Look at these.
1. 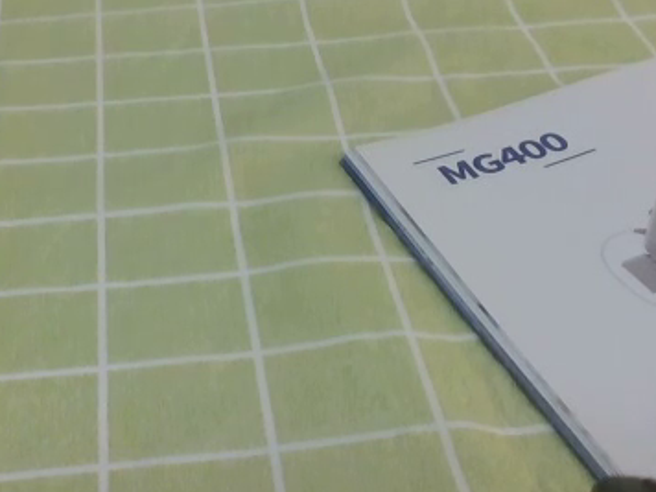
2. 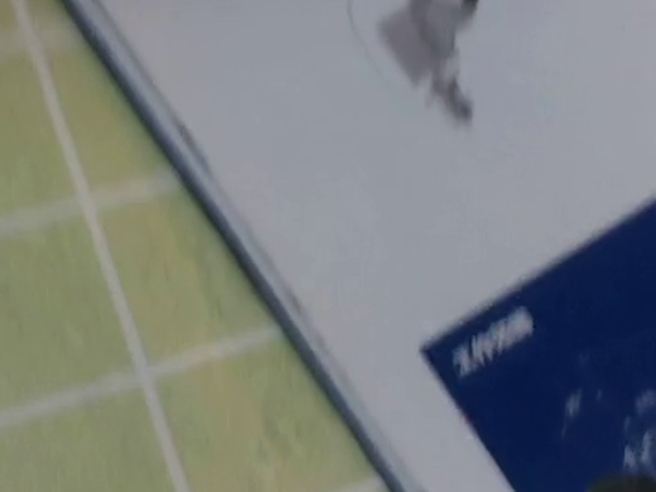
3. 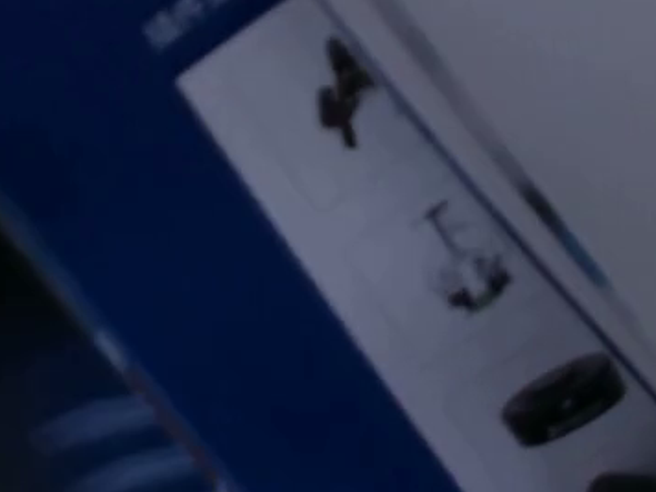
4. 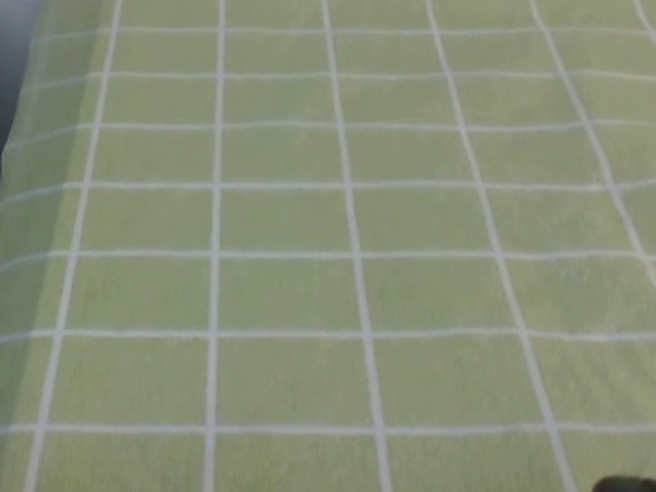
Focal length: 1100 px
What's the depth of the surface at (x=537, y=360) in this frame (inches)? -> 13.8
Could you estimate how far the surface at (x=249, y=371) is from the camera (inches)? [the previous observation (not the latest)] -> 4.1
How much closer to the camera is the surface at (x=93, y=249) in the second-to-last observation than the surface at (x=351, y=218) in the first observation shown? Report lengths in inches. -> 12.3
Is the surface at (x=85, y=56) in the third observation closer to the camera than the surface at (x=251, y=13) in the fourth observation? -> Yes.
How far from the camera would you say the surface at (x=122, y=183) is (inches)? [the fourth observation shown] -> 16.6
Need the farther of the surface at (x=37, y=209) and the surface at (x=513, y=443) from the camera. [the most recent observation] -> surface at (x=37, y=209)
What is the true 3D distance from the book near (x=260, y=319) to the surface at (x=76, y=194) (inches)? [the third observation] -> 0.8
